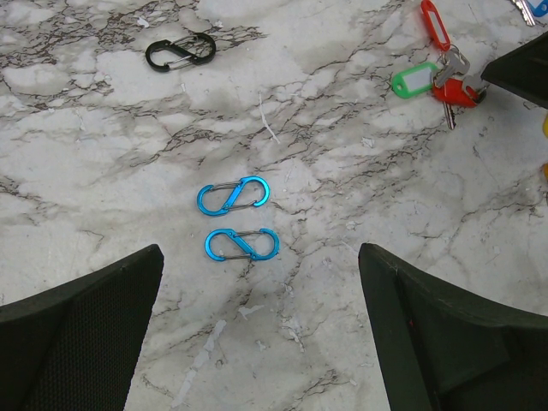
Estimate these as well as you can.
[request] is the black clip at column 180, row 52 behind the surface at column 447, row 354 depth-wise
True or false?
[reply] True
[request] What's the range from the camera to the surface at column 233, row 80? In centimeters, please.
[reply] 25.3 cm or so.
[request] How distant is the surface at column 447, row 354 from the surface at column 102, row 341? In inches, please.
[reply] 3.6 in
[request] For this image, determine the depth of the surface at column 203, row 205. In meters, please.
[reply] I'd estimate 0.237 m.
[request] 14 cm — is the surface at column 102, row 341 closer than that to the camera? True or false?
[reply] True
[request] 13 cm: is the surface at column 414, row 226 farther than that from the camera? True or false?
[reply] True
